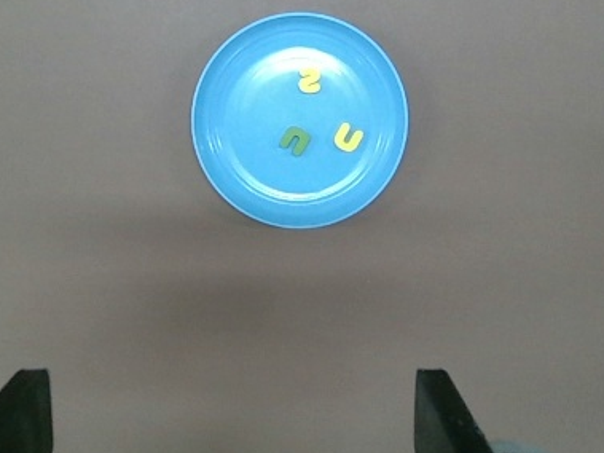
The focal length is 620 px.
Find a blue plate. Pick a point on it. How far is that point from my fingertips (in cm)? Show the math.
Where the fingertips would meet: pixel (235, 382), depth ≈ 16.4 cm
Blue plate: pixel (298, 109), depth ≈ 58.2 cm
Forward = object depth - fingertip depth = 58.2 - 16.4 = 41.8 cm
Right of the fingertips ≈ 3.3 cm
Down from the fingertips ≈ -9.9 cm
Distance = √(forward² + right² + down²) = √(41.8² + 3.3² + (-9.9)²) = 43.1 cm
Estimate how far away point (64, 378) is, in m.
0.617
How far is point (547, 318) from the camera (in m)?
0.615
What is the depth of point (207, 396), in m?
0.621
